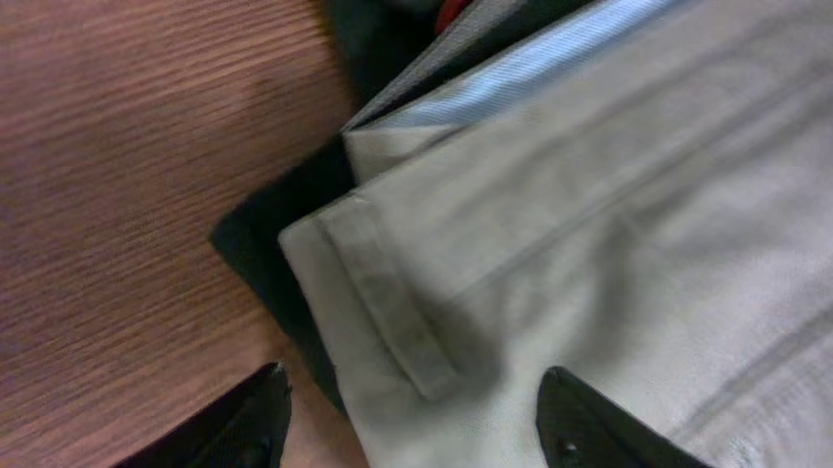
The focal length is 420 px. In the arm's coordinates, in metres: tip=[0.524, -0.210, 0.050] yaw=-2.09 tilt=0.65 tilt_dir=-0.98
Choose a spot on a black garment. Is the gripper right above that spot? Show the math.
Black garment: pixel (316, 182)
Going straight down, the gripper lands at: (366, 357)
Error right in the picture: about -0.018 m
Error up in the picture: about 0.058 m
Picture right, in the arm's axes = (cos(yaw), sin(yaw)) = (cos(-2.09), sin(-2.09)) = (-0.496, -0.868)
Picture up, in the arm's axes = (-sin(yaw), cos(yaw)) = (0.868, -0.496)
Move = error right * picture right + error up * picture up = -0.018 * (-0.496, -0.868) + 0.058 * (0.868, -0.496) = (0.059, -0.013) m
New position = tip + move = (0.524, -0.210) + (0.059, -0.013) = (0.583, -0.223) m
Distance to move = sqrt(0.059^2 + (-0.013)^2) = 0.060 m
Lined up (within 0.02 m)? 0.060 >= 0.02, so no
